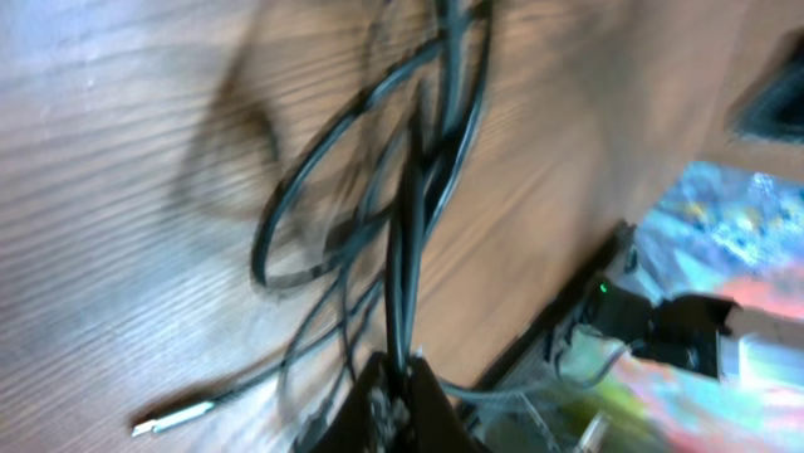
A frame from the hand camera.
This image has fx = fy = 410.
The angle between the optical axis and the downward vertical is 52°.
